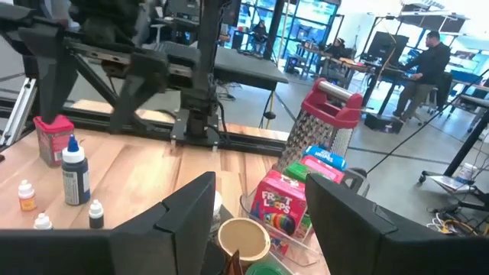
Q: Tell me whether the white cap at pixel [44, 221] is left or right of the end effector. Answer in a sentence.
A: The white cap at pixel [44, 221] lies to the gripper's left.
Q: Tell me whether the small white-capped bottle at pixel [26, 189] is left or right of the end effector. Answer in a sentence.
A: The small white-capped bottle at pixel [26, 189] lies to the gripper's left.
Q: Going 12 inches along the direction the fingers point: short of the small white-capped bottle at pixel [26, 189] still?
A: no
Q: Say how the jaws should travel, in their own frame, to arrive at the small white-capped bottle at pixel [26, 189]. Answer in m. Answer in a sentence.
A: The TCP reaches the small white-capped bottle at pixel [26, 189] after a tool-frame translation of 0.323 metres to the left, 0.136 metres down and 0.209 metres forward.
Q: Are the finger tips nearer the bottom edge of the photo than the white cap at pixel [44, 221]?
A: No.
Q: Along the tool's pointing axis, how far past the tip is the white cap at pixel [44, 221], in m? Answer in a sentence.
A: For the fingertips to be even with the white cap at pixel [44, 221], the arm must advance 0.159 metres.
